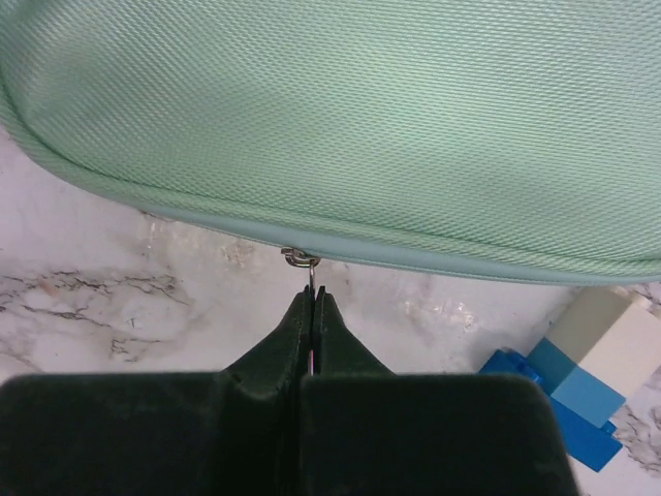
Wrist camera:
the surface at 476,154 vs the surface at 610,395 closest: the surface at 476,154
3D dist the surface at 162,48 to the surface at 476,154: 9 centimeters
the surface at 426,328 camera distance: 22 centimeters
